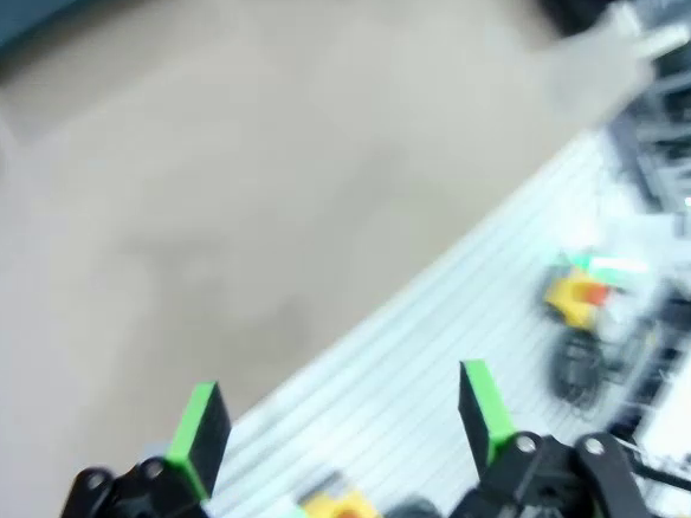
<question>Give me the direct distance from the surface at (324,380) to the surface at (89,231).
A: 67.6 cm
B: 17.1 cm
C: 34.0 cm</question>
<answer>C</answer>
<question>What's the camera's distance to the surface at (120,415)?
A: 14.5 cm
B: 69.3 cm
C: 31.7 cm</question>
<answer>C</answer>
<question>Which one is closer up, the surface at (643,192) or the surface at (89,231)?
A: the surface at (643,192)
B: the surface at (89,231)</question>
<answer>B</answer>
<question>Of the surface at (37,79) and the surface at (409,134), which has the smaller depth?
A: the surface at (37,79)
B: the surface at (409,134)</question>
<answer>A</answer>
<question>Tell me the distance from the camera to the surface at (10,65).
A: 27.6 cm
B: 14.0 cm</question>
<answer>A</answer>
<question>Between the surface at (37,79) and the surface at (409,134), what's the distance?
A: 72.7 cm
B: 36.6 cm</question>
<answer>B</answer>
